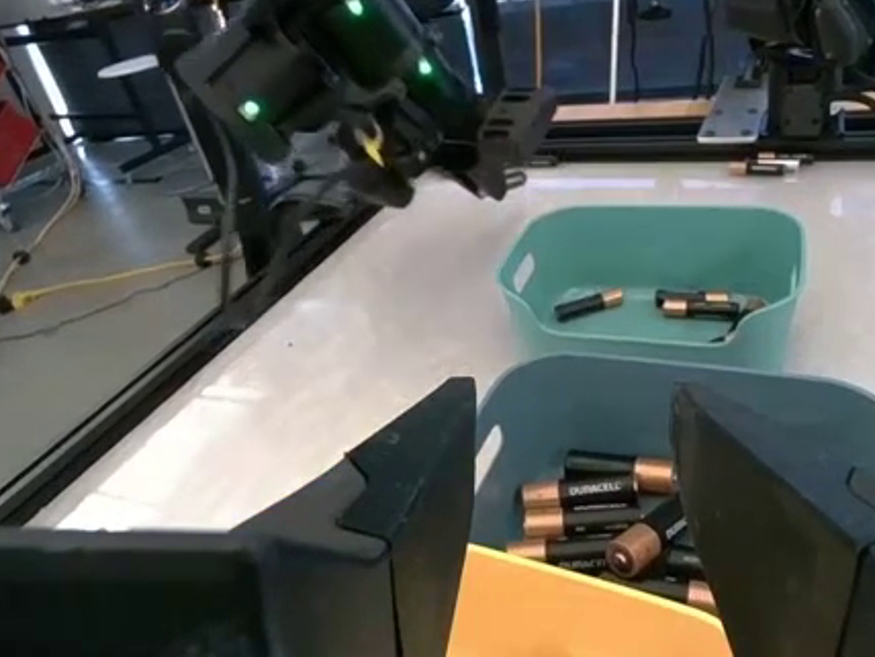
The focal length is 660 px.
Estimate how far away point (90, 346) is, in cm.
228.0
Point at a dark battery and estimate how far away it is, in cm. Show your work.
Pixel: (597, 492)
Edges: (521, 493), (636, 488)
Apparent span = sqrt((636 - 521)^2 + (493 - 488)^2) = 115 px
True span: about 4.9 cm
Distance = focal length * true span / apparent span = 660 * 4.9 / 115 = 28.1 cm
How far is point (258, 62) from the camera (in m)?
0.375
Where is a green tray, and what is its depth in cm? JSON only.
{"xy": [593, 248], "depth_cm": 42.1}
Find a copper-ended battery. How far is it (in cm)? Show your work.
Pixel: (546, 522)
Edges: (524, 524), (636, 520)
Apparent span = sqrt((636 - 524)^2 + (524 - 520)^2) = 112 px
True span: about 4.6 cm
Distance = focal length * true span / apparent span = 660 * 4.6 / 112 = 27.1 cm
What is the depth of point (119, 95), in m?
3.769
